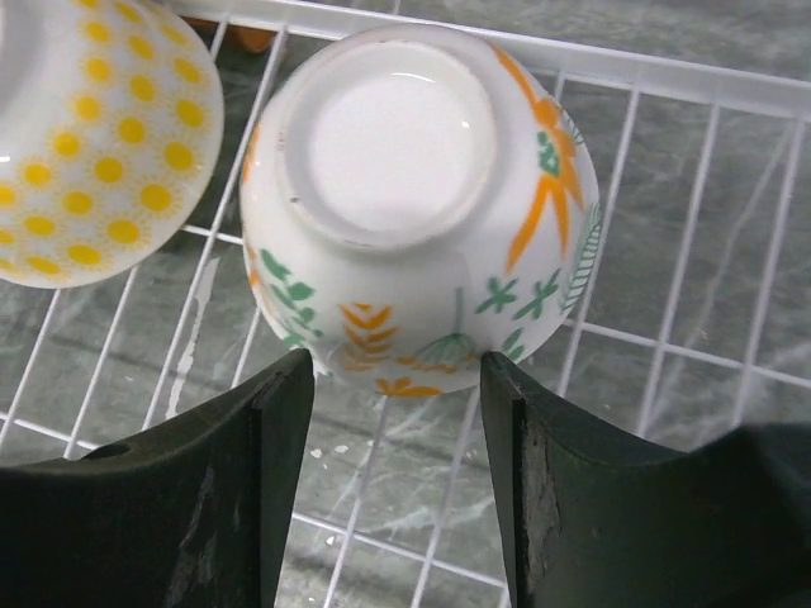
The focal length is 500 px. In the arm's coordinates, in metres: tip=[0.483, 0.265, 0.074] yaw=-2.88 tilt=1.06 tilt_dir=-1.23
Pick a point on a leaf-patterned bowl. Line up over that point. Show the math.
Leaf-patterned bowl: at (421, 209)
Going straight down, the gripper lands at: (404, 356)
Error right in the picture ≈ 0.010 m
Error up in the picture ≈ 0.033 m
Picture right, in the arm's axes = (cos(yaw), sin(yaw)) = (cos(-2.88), sin(-2.88)) = (-0.966, -0.259)
Picture up, in the arm's axes = (-sin(yaw), cos(yaw)) = (0.259, -0.966)
Move = error right · picture right + error up · picture up = 0.010 · (-0.966, -0.259) + 0.033 · (0.259, -0.966) = (-0.001, -0.034) m
New position = tip + move = (0.483, 0.265) + (-0.001, -0.034) = (0.482, 0.231) m
Length of the move = √((-0.001)² + (-0.034)²) = 0.034 m
Lined up to begin with (within 0.02 m)? 0.034 ≥ 0.02, so no
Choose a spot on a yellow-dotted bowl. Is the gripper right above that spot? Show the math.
Yellow-dotted bowl: at (110, 91)
Going straight down, the gripper lands at: (404, 356)
Error right in the picture ≈ -0.087 m
Error up in the picture ≈ 0.079 m
Picture right, in the arm's axes = (cos(yaw), sin(yaw)) = (cos(-2.88), sin(-2.88)) = (-0.966, -0.259)
Picture up, in the arm's axes = (-sin(yaw), cos(yaw)) = (0.259, -0.966)
Move = error right · picture right + error up · picture up = -0.087 · (-0.966, -0.259) + 0.079 · (0.259, -0.966) = (0.105, -0.054) m
New position = tip + move = (0.483, 0.265) + (0.105, -0.054) = (0.588, 0.211) m
Length of the move = √(0.105² + (-0.054)²) = 0.118 m
Lined up (within 0.02 m)? 0.118 ≥ 0.02, so no
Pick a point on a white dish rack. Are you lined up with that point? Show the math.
White dish rack: at (719, 89)
Going straight down, the gripper lands at: (404, 356)
Error right in the picture ≈ 0.102 m
Error up in the picture ≈ 0.087 m
Picture right, in the arm's axes = (cos(yaw), sin(yaw)) = (cos(-2.88), sin(-2.88)) = (-0.966, -0.259)
Picture up, in the arm's axes = (-sin(yaw), cos(yaw)) = (0.259, -0.966)
Move = error right · picture right + error up · picture up = 0.102 · (-0.966, -0.259) + 0.087 · (0.259, -0.966) = (-0.076, -0.110) m
New position = tip + move = (0.483, 0.265) + (-0.076, -0.110) = (0.407, 0.155) m
Length of the move = √((-0.076)² + (-0.110)²) = 0.134 m
Lined up (within 0.02 m)? 0.134 ≥ 0.02, so no
